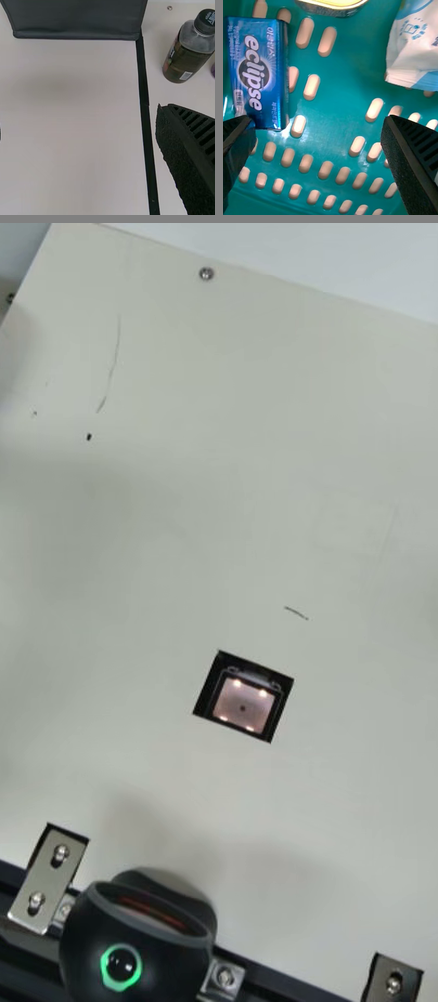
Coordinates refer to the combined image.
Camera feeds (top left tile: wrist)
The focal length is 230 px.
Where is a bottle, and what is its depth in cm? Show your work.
Location: (191, 46)
Edge pixels: (176, 37), (211, 55)
Span in pixels = sqrt((211 - 176)^2 + (55 - 37)^2) = 39 px
Actual span ≈ 6.8 cm
Distance = focal length * actual span / span in pixels = 230 * 6.8 / 39 = 40.1 cm
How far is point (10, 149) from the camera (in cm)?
43.2
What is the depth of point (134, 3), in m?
0.455
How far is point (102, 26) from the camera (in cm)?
51.2
